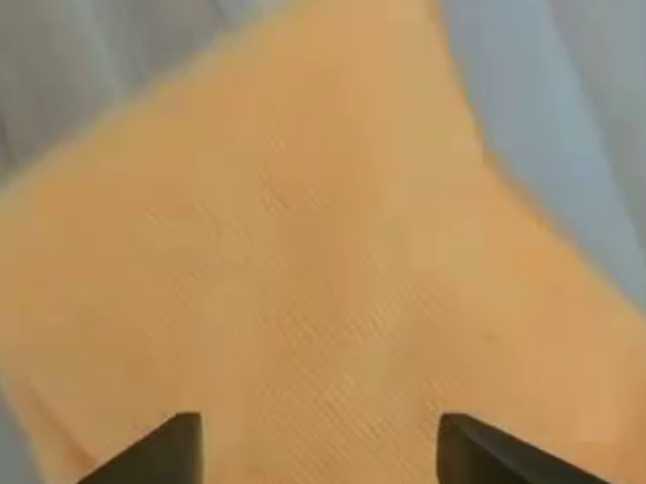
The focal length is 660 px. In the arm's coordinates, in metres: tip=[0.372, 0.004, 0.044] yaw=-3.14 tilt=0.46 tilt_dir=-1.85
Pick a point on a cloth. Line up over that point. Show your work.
Cloth: pixel (297, 243)
Going straight down, the gripper lands at: (271, 415)
Offset right in the image ≈ 0.007 m
Offset up in the image ≈ 0.045 m
Image right, in the arm's axes = (cos(yaw), sin(yaw)) = (cos(-3.14), sin(-3.14)) = (-1.000, -0.002)
Image up, in the arm's axes = (-sin(yaw), cos(yaw)) = (0.002, -1.000)
Move = offset right * image right + offset up * image up = 0.007 * (-1.000, -0.002) + 0.045 * (0.002, -1.000) = (-0.007, -0.045) m
Target = tip + move = (0.372, 0.004) + (-0.007, -0.045) = (0.365, -0.041) m
Distance to move = sqrt((-0.007)^2 + (-0.045)^2) = 0.046 m
Lined up before moving (within 0.02 m)? 0.046 >= 0.02, so no
